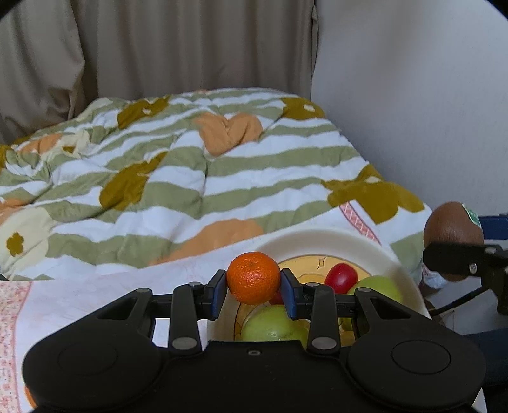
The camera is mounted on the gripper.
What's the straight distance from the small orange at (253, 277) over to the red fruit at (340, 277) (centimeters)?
10.6 cm.

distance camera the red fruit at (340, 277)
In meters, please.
0.203 m.

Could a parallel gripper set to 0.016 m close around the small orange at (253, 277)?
No.

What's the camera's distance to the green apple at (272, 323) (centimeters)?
15.2 cm.

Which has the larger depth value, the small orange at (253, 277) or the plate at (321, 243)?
The plate.

